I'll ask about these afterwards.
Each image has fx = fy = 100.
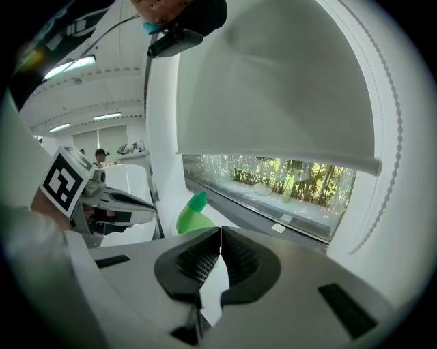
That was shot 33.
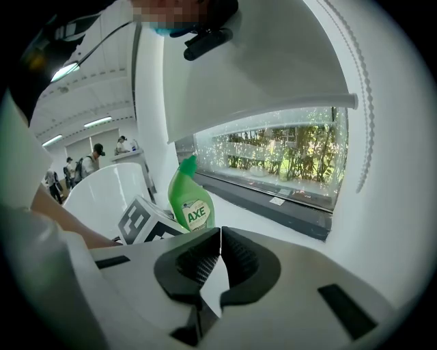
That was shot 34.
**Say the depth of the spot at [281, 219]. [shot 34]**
~275mm

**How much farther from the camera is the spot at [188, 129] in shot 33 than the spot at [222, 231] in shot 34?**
353mm

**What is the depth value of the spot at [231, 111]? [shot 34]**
~185mm

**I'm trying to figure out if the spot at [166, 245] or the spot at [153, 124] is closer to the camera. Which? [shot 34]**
The spot at [166, 245]

